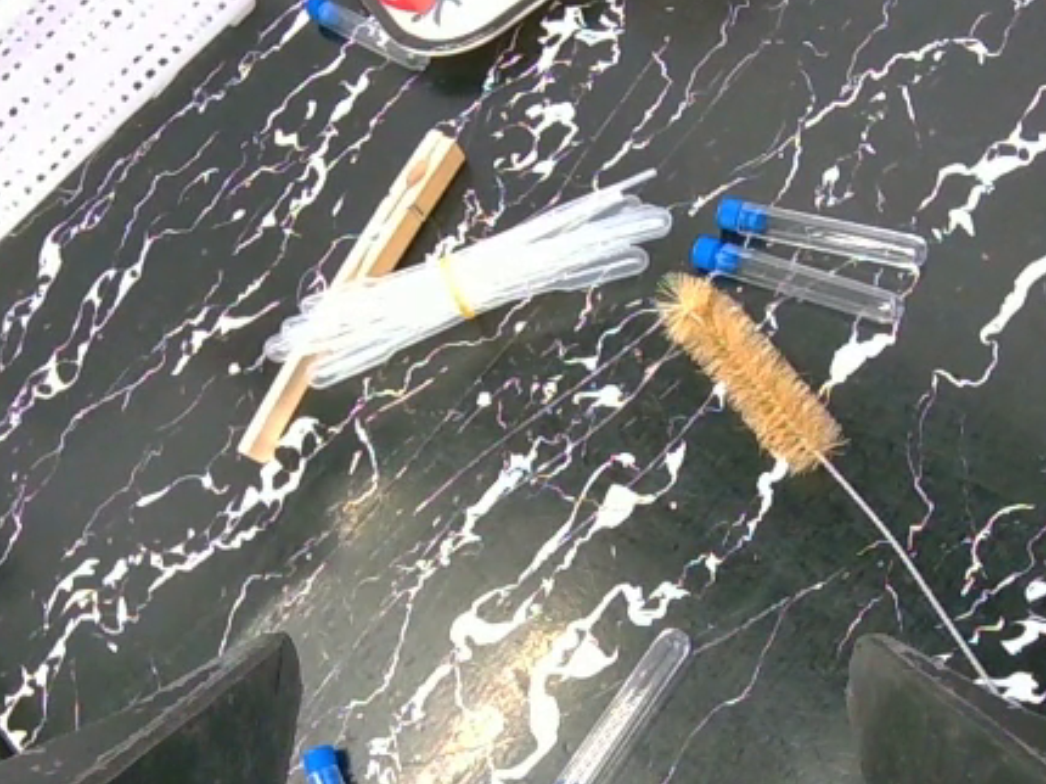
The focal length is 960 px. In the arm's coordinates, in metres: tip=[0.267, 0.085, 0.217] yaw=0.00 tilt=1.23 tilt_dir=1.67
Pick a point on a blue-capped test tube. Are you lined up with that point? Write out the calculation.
Blue-capped test tube: pixel (645, 690)
Where the gripper would land if lowered vertically: (734, 776)
Gap right in the image ~ -0.030 m
Gap up in the image ~ 0.032 m
Image right, in the arm's axes = (cos(yaw), sin(yaw)) = (cos(0.00), sin(0.00)) = (1.000, 0.000)
Image up, in the arm's axes = (-sin(yaw), cos(yaw)) = (0.000, 1.000)
Move = gap right * image right + gap up * image up = -0.030 * (1.000, 0.000) + 0.032 * (0.000, 1.000) = (-0.030, 0.032) m
New position = tip + move = (0.267, 0.085) + (-0.030, 0.032) = (0.237, 0.117) m
Distance to move = sqrt((-0.030)**2 + 0.032**2) = 0.044 m
Lined up (within 0.02 m)? 0.044 >= 0.02, so no
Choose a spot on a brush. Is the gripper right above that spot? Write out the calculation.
Brush: pixel (709, 325)
Where the gripper would land if lowered vertically: (734, 776)
Gap right in the image ~ 0.003 m
Gap up in the image ~ 0.169 m
Image right, in the arm's axes = (cos(yaw), sin(yaw)) = (cos(0.00), sin(0.00)) = (1.000, 0.000)
Image up, in the arm's axes = (-sin(yaw), cos(yaw)) = (0.000, 1.000)
Move = gap right * image right + gap up * image up = 0.003 * (1.000, 0.000) + 0.169 * (0.000, 1.000) = (0.003, 0.169) m
New position = tip + move = (0.267, 0.085) + (0.003, 0.169) = (0.270, 0.254) m
Distance to move = sqrt(0.003**2 + 0.169**2) = 0.169 m
Lined up (within 0.02 m)? 0.169 >= 0.02, so no
